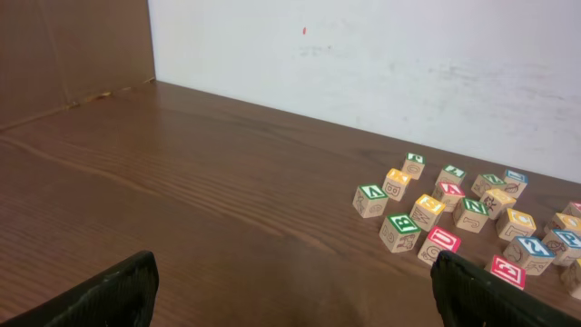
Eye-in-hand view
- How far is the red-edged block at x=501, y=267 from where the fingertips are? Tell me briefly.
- Estimated at 29.7 cm.
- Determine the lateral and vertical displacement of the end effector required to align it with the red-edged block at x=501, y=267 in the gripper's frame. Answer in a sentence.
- Move 21.0 cm right and 15.0 cm down.
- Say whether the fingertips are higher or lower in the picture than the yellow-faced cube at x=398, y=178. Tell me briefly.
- In the picture, the fingertips appear lower than the yellow-faced cube at x=398, y=178.
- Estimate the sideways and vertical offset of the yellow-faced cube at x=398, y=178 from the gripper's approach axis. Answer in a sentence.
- Shift 14.7 cm right and 12.7 cm down.
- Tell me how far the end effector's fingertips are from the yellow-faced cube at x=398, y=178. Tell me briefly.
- About 34.9 cm from the yellow-faced cube at x=398, y=178.
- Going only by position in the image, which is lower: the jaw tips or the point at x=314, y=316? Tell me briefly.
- In the image, the point at x=314, y=316 appears lower than the jaw tips.
